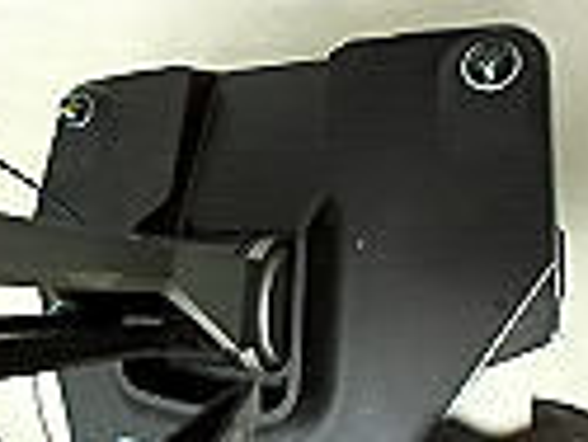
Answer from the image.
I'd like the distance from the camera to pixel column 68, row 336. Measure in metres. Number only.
0.275
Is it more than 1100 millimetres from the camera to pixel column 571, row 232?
No
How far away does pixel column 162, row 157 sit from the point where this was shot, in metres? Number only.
0.543
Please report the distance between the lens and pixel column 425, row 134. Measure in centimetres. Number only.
41.8
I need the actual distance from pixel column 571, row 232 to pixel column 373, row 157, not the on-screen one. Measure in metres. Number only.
0.354
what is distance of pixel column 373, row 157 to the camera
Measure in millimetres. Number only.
429
